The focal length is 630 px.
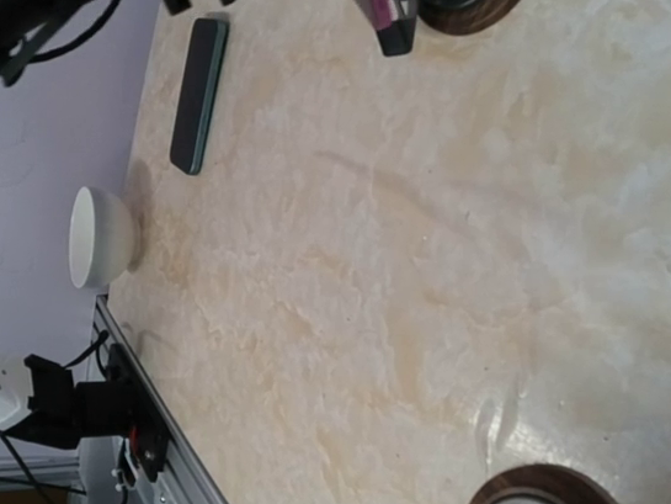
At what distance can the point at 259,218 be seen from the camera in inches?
18.90

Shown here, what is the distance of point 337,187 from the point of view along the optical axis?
0.398 m

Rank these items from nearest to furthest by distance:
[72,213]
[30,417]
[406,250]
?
[406,250], [30,417], [72,213]

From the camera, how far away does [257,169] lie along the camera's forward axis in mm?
484

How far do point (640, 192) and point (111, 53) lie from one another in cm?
68.7

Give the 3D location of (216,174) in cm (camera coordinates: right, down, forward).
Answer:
(-10.5, -6.9, 54.7)

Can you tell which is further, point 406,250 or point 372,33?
point 372,33

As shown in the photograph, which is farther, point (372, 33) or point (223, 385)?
point (223, 385)

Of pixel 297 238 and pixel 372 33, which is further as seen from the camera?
pixel 297 238

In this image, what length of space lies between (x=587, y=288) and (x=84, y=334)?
78.0cm

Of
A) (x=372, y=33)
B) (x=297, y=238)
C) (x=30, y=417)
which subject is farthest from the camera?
(x=30, y=417)

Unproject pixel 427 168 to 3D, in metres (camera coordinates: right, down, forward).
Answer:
(0.049, -0.045, 0.333)

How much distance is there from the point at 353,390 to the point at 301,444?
0.238 ft

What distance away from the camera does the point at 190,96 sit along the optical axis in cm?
58.6

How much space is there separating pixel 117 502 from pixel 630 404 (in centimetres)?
69.0

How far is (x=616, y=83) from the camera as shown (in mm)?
244

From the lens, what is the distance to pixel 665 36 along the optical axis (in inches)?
8.88

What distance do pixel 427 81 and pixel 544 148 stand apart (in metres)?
0.089

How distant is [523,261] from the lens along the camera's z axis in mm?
279

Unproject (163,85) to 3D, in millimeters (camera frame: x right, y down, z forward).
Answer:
(-193, -188, 680)

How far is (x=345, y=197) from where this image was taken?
1.283 feet

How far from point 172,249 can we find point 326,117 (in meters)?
0.278

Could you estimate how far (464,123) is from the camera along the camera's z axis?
31.2 centimetres
